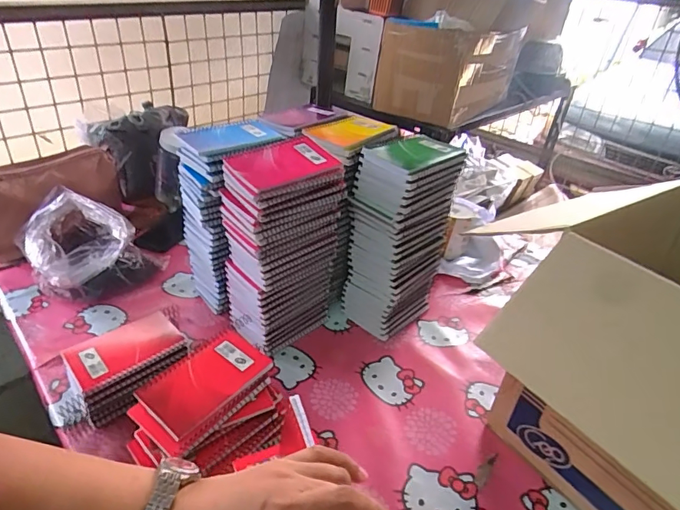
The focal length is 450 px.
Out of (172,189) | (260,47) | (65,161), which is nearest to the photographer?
(65,161)

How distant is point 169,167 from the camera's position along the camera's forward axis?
0.95m

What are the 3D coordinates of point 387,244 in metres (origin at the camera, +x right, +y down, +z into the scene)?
(0.066, -0.015, 0.651)

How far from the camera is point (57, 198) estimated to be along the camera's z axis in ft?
2.38

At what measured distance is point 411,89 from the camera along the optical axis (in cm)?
111.9

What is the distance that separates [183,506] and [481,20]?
1.16m

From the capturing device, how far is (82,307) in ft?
2.33

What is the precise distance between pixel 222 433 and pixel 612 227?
475 mm

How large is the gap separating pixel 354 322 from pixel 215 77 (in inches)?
31.06

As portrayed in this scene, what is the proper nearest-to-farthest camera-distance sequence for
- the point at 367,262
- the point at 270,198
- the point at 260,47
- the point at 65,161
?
the point at 270,198, the point at 367,262, the point at 65,161, the point at 260,47

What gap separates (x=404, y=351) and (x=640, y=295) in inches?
14.40

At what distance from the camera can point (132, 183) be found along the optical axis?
1015mm

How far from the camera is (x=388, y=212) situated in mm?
617

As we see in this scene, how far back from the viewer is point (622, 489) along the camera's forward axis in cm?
48.1

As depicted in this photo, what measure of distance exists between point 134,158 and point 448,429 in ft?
2.69

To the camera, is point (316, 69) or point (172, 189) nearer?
point (172, 189)

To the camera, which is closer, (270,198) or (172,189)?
(270,198)

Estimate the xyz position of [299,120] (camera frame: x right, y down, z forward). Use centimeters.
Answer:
(-6.5, -21.3, 71.1)

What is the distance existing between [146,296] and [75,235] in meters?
0.17

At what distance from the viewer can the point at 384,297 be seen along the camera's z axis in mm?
695

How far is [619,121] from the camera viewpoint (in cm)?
168.8

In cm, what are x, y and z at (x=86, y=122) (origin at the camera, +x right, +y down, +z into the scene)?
(-53.7, -28.0, 92.1)

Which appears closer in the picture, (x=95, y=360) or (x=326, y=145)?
(x=95, y=360)
